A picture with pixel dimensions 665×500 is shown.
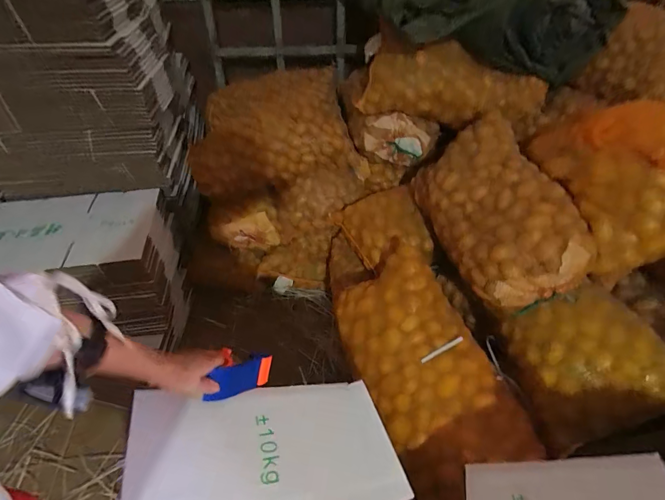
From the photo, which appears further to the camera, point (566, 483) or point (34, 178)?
point (34, 178)

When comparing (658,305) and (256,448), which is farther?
(658,305)

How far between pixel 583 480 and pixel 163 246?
158.4 centimetres

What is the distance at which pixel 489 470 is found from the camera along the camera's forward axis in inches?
24.01

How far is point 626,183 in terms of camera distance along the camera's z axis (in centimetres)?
79.0

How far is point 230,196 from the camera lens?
5.094 ft

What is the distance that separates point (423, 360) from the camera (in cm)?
88.7

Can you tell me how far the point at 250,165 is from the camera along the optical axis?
1.479 metres

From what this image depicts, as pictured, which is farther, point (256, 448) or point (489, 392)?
point (489, 392)

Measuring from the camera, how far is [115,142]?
1390mm

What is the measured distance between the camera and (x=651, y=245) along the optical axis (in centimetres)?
80.8

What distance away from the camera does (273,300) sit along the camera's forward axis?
1.667 m

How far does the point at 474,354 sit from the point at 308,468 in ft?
1.643

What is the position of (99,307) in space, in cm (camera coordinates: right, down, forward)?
(-30.4, 7.4, 45.6)

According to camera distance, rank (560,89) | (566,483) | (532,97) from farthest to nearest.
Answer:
(560,89)
(532,97)
(566,483)

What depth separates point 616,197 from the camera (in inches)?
31.81

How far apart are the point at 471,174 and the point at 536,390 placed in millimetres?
589

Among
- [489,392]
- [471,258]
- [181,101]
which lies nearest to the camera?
[489,392]

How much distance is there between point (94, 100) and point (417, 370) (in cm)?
144.6

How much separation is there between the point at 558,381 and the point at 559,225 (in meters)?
0.366

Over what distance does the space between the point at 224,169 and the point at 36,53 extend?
0.715 metres

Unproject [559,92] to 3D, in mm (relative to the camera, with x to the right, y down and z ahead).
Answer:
(880, -611, 1358)

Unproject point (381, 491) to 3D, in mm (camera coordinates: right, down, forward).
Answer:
(83, 414, 600)
